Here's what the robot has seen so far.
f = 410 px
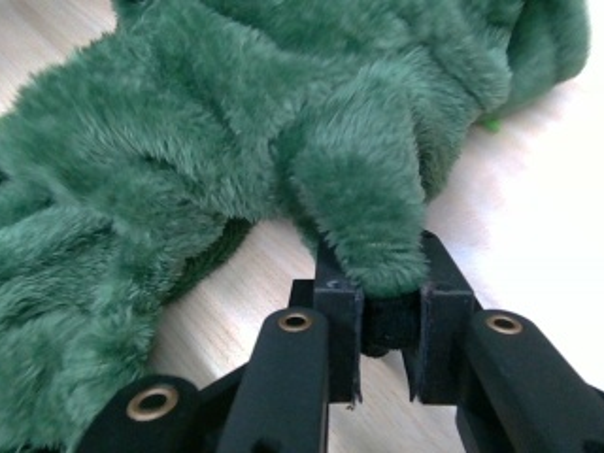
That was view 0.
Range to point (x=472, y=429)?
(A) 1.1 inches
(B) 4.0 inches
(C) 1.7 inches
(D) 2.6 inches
(D)
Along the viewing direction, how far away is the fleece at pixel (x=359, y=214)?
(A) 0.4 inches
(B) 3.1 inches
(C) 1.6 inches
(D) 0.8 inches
(B)
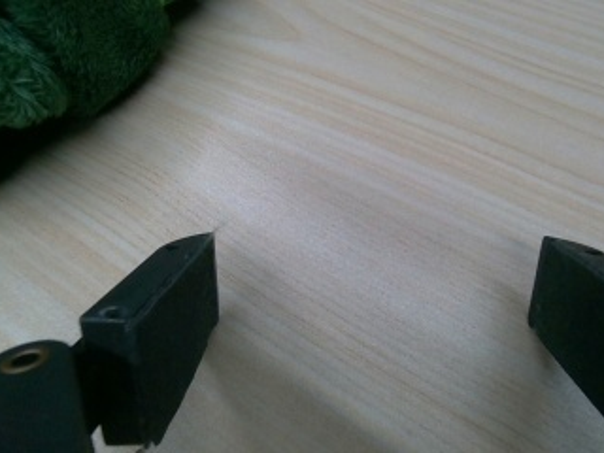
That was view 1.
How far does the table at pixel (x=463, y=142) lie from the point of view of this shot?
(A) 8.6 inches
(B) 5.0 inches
(B)
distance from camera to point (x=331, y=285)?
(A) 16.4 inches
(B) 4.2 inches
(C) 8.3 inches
(B)
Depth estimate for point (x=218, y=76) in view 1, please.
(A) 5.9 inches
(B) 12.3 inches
(A)
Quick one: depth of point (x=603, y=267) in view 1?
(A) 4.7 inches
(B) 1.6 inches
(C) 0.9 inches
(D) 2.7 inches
(D)
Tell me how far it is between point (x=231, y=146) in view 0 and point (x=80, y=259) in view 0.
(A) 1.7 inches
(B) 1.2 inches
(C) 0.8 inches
(A)
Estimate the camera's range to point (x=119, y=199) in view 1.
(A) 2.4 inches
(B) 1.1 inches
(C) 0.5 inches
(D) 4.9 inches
(D)
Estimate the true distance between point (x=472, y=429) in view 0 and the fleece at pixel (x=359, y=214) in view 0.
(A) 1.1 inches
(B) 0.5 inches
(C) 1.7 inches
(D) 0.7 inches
(C)
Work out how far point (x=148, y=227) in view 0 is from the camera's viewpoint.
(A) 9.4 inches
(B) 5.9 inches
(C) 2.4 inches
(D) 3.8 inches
(D)
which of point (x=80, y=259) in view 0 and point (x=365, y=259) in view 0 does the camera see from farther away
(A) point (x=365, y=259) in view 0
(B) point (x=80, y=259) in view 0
(B)
